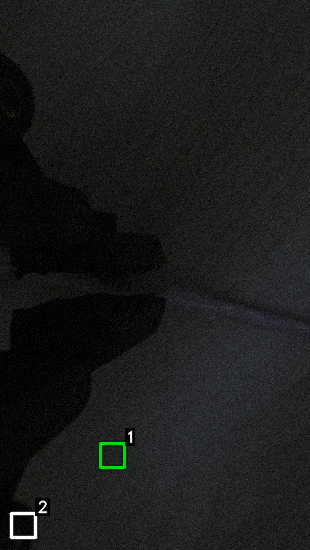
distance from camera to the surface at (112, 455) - 5.2 inches
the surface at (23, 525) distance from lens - 2.3 inches
